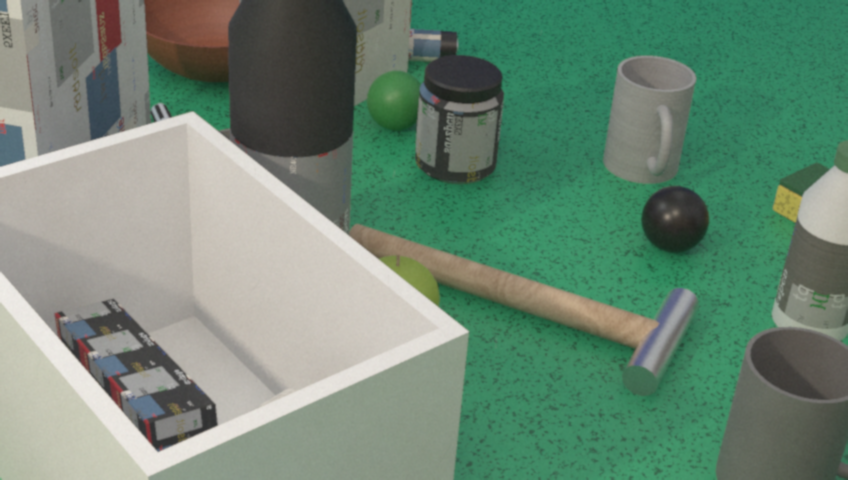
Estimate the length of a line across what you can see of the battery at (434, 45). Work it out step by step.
True span ≈ 5.0 cm
Edge pixels: (409, 44), (457, 47)
Span in the image = sqrt((457 - 409)^2 + (47 - 44)^2) = 48 px
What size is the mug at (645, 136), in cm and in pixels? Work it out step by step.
True span ≈ 11.8 cm
Edge pixels: (638, 182), (659, 57)
Span in the image = sqrt((659 - 638)^2 + (182 - 57)^2) = 127 px
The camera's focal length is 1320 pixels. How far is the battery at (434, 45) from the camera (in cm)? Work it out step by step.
Distance from the camera = focal length * true span / span in the image = 1320 * 5.0 / 48 = 137.5 cm
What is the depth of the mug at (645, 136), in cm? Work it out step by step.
Distance from the camera = focal length * true span / span in the image = 1320 * 11.8 / 127 = 122.6 cm
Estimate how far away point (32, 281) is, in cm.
89.3
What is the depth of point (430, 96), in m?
1.159
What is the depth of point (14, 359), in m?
0.746
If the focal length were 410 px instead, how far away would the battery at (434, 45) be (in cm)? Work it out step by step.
Distance from the camera = focal length * true span / span in the image = 410 * 5.0 / 48 = 42.7 cm
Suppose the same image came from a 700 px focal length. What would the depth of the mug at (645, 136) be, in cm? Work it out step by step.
Distance from the camera = focal length * true span / span in the image = 700 * 11.8 / 127 = 65.0 cm
